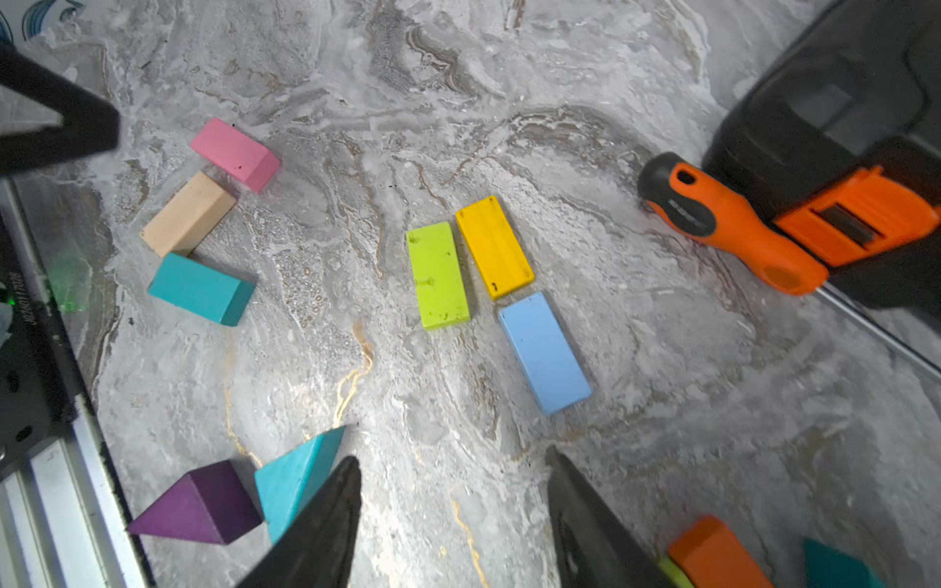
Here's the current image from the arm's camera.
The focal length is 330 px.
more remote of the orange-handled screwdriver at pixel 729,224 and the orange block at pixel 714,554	the orange-handled screwdriver
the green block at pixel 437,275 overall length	6.1 cm
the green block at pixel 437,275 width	2.9 cm
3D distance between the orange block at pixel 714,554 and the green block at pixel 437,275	19.2 cm
